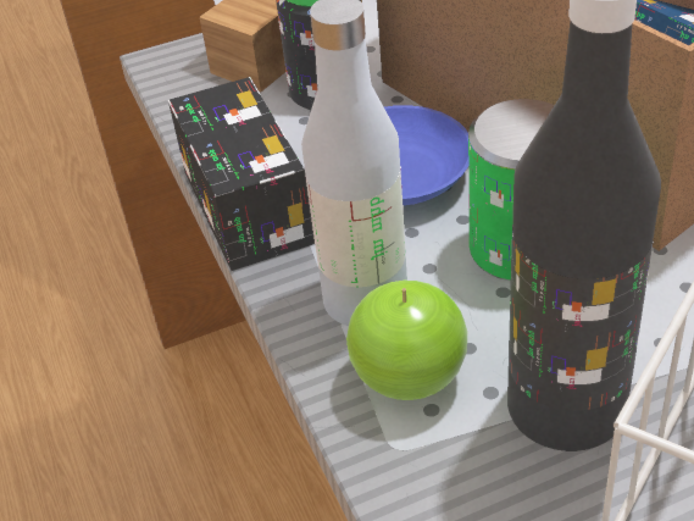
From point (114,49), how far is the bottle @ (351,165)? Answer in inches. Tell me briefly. Measured point to point, point (114,49) and the bottle @ (351,165) are 31.7 inches apart.
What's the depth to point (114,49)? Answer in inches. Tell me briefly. The range from the camera to point (114,49) is 55.1 inches.
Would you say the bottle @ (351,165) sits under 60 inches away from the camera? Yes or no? Yes.
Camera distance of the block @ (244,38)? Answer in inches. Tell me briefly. The block @ (244,38) sits 37.3 inches from the camera.
